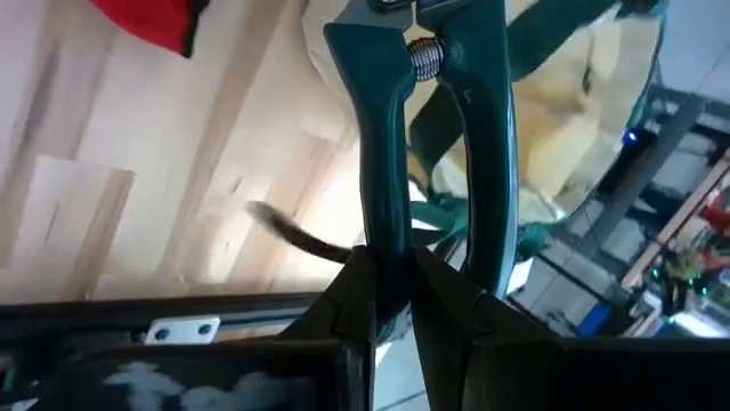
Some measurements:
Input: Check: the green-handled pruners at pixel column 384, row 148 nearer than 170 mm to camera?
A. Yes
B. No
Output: A
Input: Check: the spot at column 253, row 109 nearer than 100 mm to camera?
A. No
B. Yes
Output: A
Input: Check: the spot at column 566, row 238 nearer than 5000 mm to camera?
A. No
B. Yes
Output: B
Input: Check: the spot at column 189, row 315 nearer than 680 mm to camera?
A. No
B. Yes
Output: B
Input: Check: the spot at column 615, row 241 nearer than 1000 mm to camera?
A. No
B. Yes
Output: A
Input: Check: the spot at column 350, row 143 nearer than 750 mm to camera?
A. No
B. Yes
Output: B
